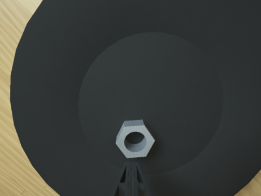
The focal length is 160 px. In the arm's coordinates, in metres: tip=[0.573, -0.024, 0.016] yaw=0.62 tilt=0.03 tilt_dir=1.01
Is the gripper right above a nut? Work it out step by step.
Nut: at (137, 147)
Spot straight below the gripper: (130, 149)
Error right in the image ≈ 0.005 m
Error up in the image ≈ 0.006 m
Image right, in the arm's axes = (cos(yaw), sin(yaw)) = (cos(0.62), sin(0.62)) = (0.814, 0.581)
Image up, in the arm's axes = (-sin(yaw), cos(yaw)) = (-0.581, 0.814)
Move = error right * image right + error up * image up = 0.005 * (0.814, 0.581) + 0.006 * (-0.581, 0.814) = (0.001, 0.008) m
Goal = tip + move = (0.573, -0.024) + (0.001, 0.008) = (0.574, -0.016) m
Length of the move = sqrt(0.001^2 + 0.008^2) = 0.008 m
Lined up (within 0.02 m)? 0.008 < 0.02, so yes
